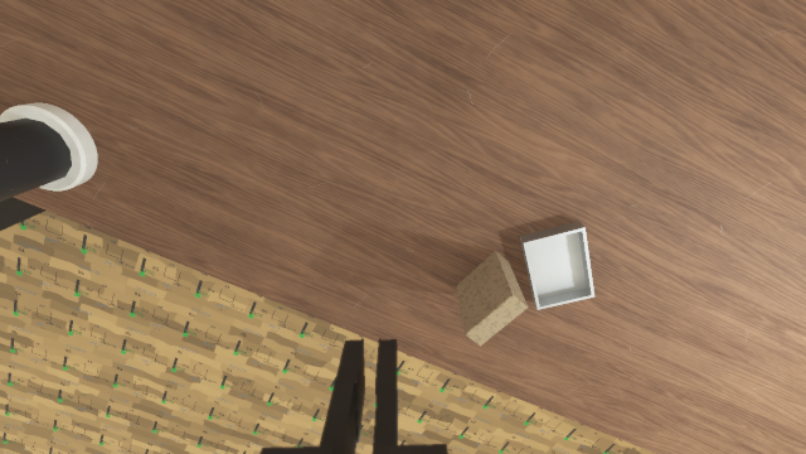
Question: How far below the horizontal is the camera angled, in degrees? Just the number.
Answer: 65

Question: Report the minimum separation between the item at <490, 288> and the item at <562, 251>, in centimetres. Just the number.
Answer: 1.8

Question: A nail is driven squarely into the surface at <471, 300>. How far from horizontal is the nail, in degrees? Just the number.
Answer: 0

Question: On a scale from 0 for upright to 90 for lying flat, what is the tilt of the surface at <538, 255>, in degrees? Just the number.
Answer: 90

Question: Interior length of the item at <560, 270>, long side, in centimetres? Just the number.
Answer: 8.7

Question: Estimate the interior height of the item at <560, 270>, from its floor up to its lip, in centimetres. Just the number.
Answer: 1.4

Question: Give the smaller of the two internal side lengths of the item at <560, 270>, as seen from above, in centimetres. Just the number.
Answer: 6.0

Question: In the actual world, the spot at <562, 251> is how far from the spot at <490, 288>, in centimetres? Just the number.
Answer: 10.6

